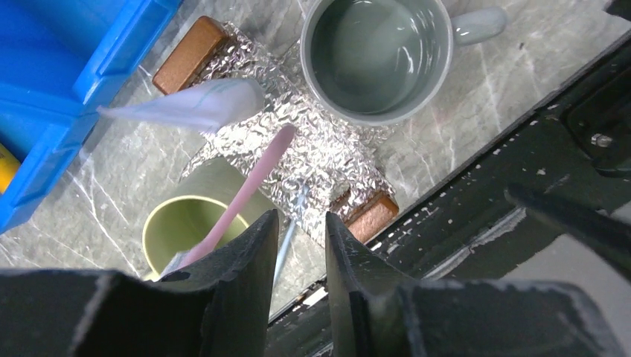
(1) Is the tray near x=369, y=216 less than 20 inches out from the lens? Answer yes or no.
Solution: Yes
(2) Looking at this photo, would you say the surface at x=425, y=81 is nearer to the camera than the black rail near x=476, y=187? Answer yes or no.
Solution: Yes
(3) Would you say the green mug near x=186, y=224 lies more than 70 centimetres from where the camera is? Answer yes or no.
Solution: No
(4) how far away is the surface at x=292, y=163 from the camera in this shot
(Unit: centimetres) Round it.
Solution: Looks like 24 centimetres.
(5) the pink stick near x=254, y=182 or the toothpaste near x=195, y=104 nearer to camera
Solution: The toothpaste is nearer the lens.
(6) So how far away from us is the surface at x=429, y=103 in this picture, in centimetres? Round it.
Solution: Looks like 28 centimetres.
